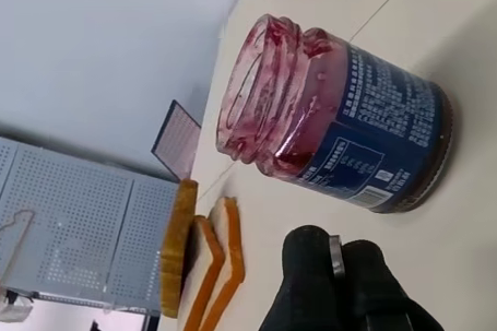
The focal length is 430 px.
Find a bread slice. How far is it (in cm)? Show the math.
Pixel: (224, 216)
Endpoints: (217, 324), (232, 199)
Apparent size = √((232 - 217)² + (324 - 199)²) = 126 px
Actual size ≈ 12.3 cm
Depth = focal length × actual size / apparent size = 430 × 12.3 / 126 = 42.0 cm
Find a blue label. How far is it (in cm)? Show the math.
Pixel: (375, 149)
Endpoints: (350, 200), (401, 70)
Apparent size = √((401 - 350)² + (200 - 70)²) = 140 px
Actual size ≈ 5.0 cm
Depth = focal length × actual size / apparent size = 430 × 5.0 / 140 = 15.4 cm
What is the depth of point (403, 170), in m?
0.15
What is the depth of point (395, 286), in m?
0.08
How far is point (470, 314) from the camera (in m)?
0.14
